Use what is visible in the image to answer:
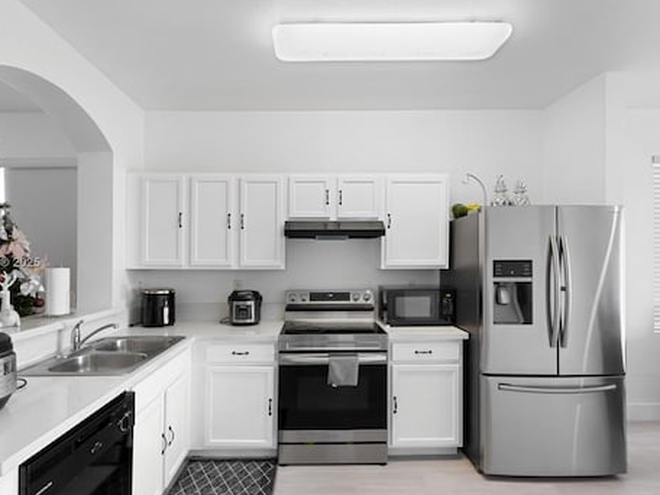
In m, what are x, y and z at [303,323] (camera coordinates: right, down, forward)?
(-0.21, 0.60, 3.68)

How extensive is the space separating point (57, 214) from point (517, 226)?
3.67 meters

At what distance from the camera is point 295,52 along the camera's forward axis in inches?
106

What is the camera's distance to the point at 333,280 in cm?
395

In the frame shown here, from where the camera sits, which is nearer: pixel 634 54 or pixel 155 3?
pixel 155 3

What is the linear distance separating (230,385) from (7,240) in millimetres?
1608

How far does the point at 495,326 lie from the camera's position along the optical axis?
3.02 metres

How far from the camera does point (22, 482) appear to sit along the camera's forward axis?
1.27 m

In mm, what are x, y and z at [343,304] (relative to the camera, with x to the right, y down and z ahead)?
(107, 464, 3787)

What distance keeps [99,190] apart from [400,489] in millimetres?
2834

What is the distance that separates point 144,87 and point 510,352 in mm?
3129

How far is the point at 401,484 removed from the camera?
2.89 meters

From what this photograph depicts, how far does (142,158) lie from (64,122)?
0.92m

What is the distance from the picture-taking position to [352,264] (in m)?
3.95

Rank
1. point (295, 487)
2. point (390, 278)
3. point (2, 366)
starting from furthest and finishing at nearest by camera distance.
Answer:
1. point (390, 278)
2. point (295, 487)
3. point (2, 366)

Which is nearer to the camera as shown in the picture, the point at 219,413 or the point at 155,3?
the point at 155,3

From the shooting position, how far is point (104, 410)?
1.77 meters

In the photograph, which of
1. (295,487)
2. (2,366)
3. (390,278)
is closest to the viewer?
(2,366)

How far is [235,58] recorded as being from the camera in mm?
2962

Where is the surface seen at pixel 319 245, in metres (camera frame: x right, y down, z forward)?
(-0.09, -0.01, 3.95)

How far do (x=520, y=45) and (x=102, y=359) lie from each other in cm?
307

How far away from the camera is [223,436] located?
10.3 ft
